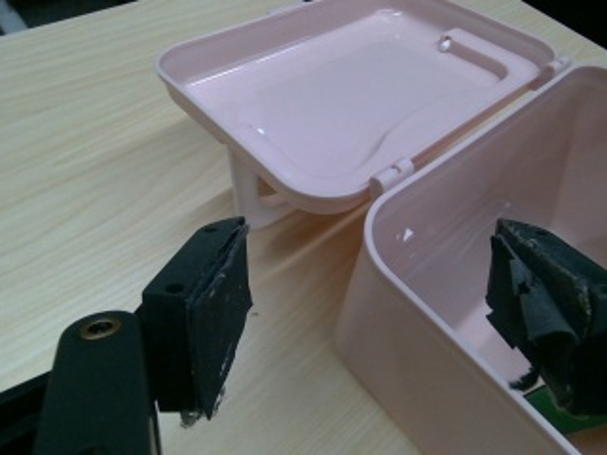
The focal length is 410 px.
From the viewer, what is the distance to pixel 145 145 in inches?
13.38

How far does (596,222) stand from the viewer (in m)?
0.29

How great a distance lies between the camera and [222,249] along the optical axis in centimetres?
8.9

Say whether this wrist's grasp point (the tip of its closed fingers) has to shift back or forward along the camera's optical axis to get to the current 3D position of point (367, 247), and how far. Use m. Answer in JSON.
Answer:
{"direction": "forward", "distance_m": 0.043}

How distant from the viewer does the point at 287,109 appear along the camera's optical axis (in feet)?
0.81

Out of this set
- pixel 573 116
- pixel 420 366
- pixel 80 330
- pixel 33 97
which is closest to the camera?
pixel 80 330

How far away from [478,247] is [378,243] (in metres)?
0.16

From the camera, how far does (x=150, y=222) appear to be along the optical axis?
0.983 feet

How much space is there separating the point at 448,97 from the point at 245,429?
226mm

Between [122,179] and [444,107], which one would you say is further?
[122,179]

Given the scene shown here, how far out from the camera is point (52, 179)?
31.4cm

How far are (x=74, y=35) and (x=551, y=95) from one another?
423 millimetres

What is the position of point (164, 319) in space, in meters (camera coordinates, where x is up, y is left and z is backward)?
(-0.016, 0.024, -0.072)

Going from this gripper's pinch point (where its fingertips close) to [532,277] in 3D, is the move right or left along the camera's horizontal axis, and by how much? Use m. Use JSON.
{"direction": "right", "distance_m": 0.029}

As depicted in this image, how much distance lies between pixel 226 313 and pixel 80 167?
286 mm

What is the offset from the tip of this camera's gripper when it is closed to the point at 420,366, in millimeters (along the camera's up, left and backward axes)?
(-53, -30, -59)

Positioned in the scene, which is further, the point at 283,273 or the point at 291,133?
the point at 283,273

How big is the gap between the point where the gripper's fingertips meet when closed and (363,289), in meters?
0.07

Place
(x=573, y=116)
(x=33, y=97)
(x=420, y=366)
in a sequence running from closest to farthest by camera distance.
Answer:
1. (x=420, y=366)
2. (x=573, y=116)
3. (x=33, y=97)

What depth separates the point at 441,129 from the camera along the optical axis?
0.20 meters

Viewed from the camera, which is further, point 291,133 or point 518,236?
point 291,133

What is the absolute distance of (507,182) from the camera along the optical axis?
0.29 meters

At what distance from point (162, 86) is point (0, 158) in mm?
138

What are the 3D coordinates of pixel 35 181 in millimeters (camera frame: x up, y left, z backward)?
(34, 194, -312)

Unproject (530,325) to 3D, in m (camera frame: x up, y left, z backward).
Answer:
(-0.019, -0.045, -0.078)

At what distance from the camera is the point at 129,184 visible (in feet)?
1.04

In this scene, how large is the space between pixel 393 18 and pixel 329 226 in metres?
0.17
